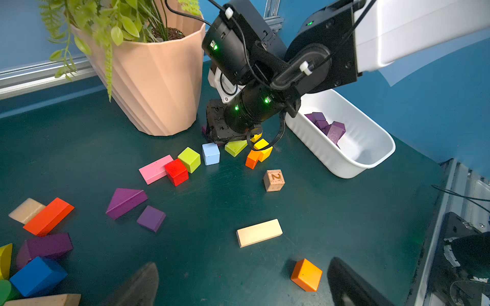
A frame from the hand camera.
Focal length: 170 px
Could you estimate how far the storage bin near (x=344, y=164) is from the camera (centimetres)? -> Approximately 35.0 cm.
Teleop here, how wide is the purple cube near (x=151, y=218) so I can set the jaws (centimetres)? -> Around 3.4 cm across.
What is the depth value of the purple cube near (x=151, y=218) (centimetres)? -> 26.6 cm.
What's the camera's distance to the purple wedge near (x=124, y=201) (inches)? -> It's roughly 10.3 in from the lens.
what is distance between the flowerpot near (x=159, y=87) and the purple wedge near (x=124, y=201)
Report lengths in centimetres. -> They're about 17.4 cm apart.
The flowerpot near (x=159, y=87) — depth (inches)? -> 10.7 in or so.
